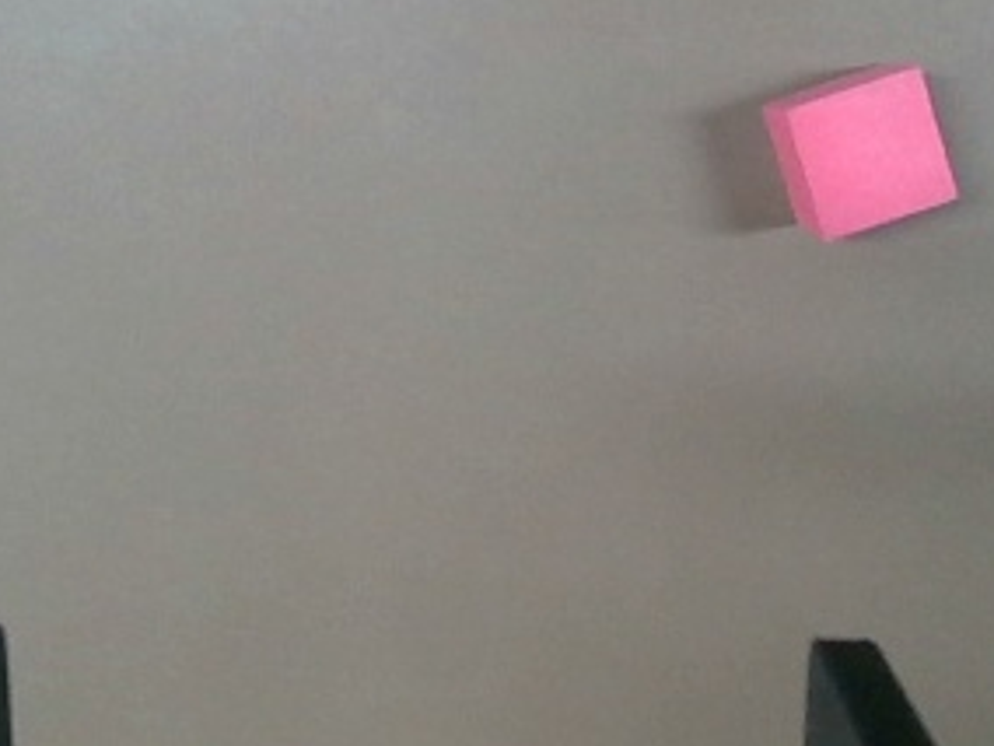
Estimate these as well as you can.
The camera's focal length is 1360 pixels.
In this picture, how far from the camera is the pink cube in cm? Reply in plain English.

Roughly 57.5 cm.

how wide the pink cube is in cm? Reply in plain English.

It measures about 6.6 cm.

